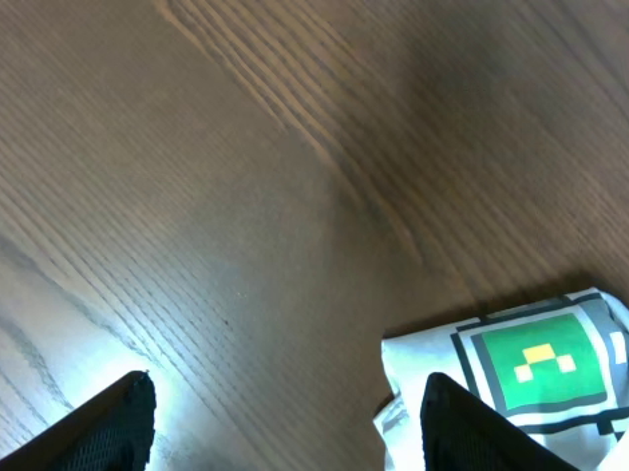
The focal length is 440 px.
Figure out whether the cloth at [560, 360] lies left or right of the hand.
1. right
2. left
-> 1
How far in front of the tool tip does the cloth sit along the gripper's pointing direction, ignoring sideways offset?
1. 5.6 inches
2. 3.0 inches
-> 1
